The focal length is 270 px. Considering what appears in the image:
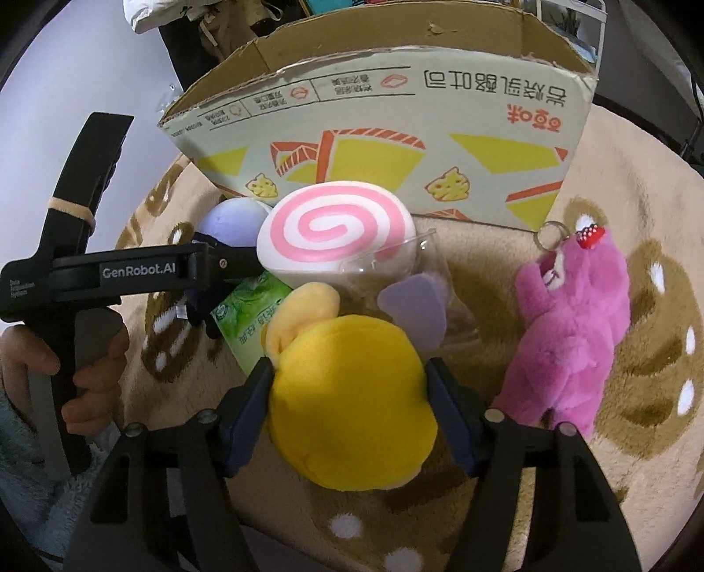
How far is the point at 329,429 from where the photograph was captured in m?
0.091

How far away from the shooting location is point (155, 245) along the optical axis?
26.8 cm

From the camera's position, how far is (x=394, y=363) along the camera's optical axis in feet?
0.323

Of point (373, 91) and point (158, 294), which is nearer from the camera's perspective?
point (373, 91)

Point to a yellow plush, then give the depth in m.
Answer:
[347,396], 0.093 m

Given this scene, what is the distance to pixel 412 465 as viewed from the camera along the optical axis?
96 millimetres

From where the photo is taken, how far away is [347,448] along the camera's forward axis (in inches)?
3.58

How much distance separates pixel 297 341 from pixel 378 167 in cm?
10.0

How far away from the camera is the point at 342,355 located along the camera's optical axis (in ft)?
0.313

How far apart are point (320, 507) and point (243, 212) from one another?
0.206 m

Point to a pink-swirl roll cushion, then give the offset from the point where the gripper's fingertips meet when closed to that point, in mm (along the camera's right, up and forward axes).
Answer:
(334, 229), offset (-9, 67, -2)

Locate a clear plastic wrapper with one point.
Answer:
(396, 260)

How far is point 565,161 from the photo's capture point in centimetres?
8.5

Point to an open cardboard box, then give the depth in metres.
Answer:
(396, 145), 0.117 metres

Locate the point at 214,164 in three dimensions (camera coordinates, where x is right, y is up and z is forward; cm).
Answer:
(-9.8, 9.2, 16.2)

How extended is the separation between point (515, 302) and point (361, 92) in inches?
5.39

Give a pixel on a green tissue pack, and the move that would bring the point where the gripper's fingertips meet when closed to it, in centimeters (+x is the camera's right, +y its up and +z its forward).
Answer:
[250,317], offset (-5.9, 2.2, 2.1)

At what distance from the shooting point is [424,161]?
0.401 ft

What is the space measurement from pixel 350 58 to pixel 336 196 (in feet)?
0.230

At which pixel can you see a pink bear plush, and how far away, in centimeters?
(577, 325), 8.6 centimeters

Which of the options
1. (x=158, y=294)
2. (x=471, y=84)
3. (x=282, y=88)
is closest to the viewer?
(x=471, y=84)

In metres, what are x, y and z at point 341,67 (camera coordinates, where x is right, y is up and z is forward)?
(-0.004, 0.088, 0.079)

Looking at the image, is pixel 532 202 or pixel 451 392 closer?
pixel 451 392
